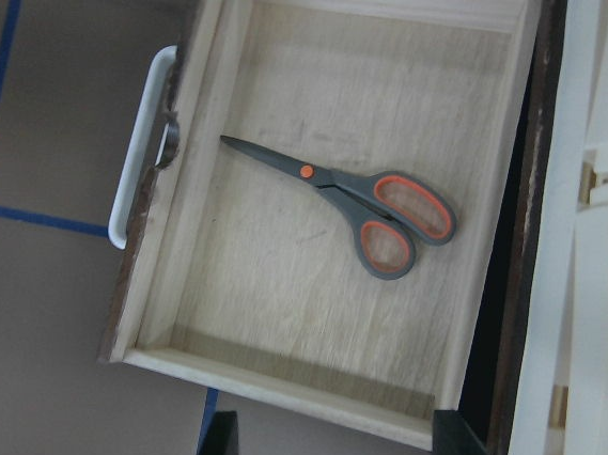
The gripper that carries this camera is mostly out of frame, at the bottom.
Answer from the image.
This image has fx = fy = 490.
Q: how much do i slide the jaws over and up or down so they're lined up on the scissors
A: Right by 2.3 inches and up by 3.0 inches.
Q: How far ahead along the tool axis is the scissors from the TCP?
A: Approx. 8.7 inches.
